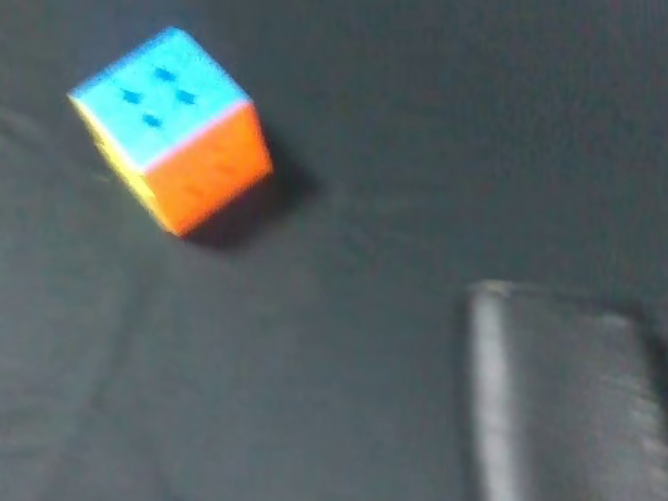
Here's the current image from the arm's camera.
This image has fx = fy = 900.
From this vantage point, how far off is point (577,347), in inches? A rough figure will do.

14 in

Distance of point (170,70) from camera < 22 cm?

no

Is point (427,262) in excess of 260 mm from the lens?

yes

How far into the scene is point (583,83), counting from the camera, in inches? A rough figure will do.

18 in

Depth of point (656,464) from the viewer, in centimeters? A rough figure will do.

35 cm

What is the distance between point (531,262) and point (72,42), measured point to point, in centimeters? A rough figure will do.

28 cm

